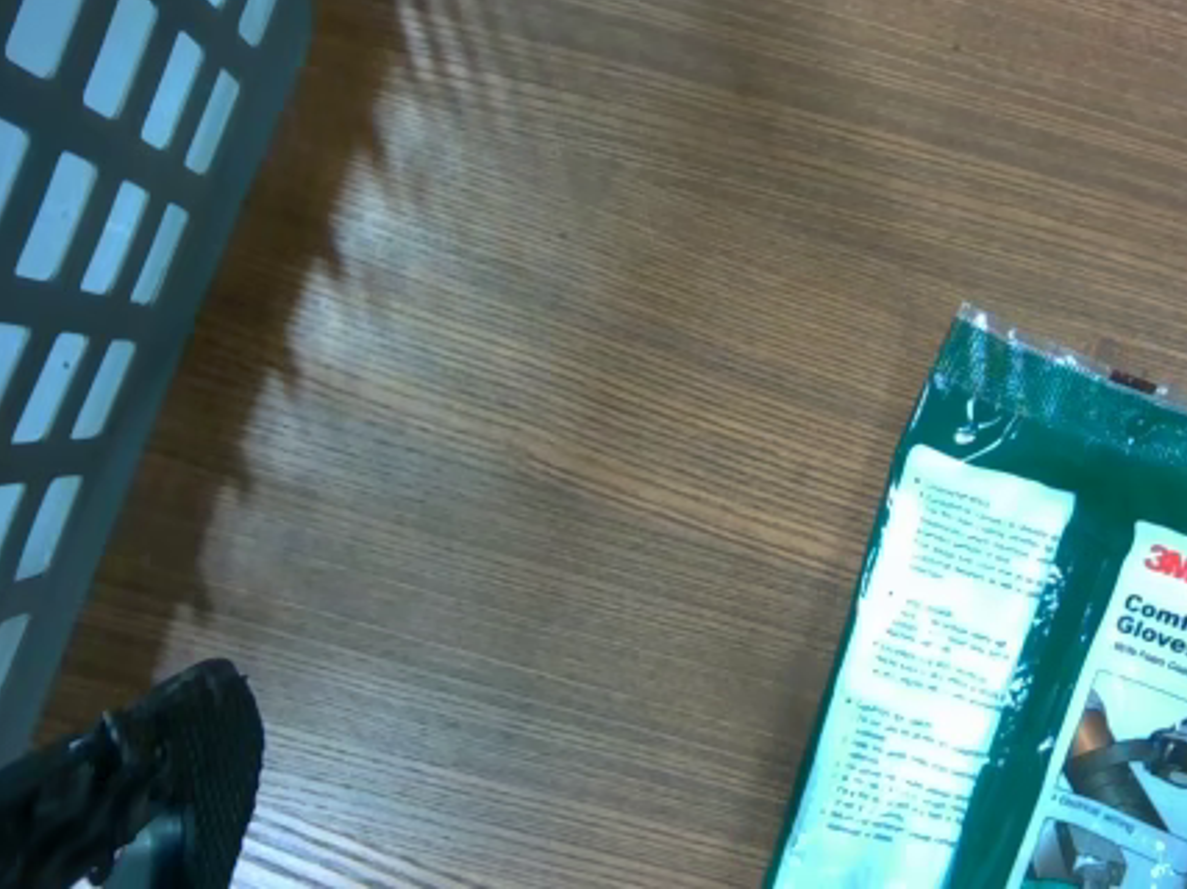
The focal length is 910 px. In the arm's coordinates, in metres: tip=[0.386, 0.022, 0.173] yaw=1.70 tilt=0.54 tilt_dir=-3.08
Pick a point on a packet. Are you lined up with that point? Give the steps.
Packet: pixel (1096, 554)
Spot straight below the gripper: (704, 550)
Gap right in the picture ≈ 0.118 m
Gap up in the picture ≈ 0.001 m
Picture right, in the arm's axes = (cos(yaw), sin(yaw)) = (cos(1.70), sin(1.70)) = (-0.129, 0.992)
Picture up, in the arm's axes = (-sin(yaw), cos(yaw)) = (-0.992, -0.129)
Move = gap right · picture right + gap up · picture up = 0.118 · (-0.129, 0.992) + 0.001 · (-0.992, -0.129) = (-0.016, 0.117) m
Target = tip + move = (0.386, 0.022) + (-0.016, 0.117) = (0.370, 0.139) m
Length of the move = √((-0.016)² + 0.117²) = 0.118 m
Lined up (within 0.02 m)? 0.118 ≥ 0.02, so no
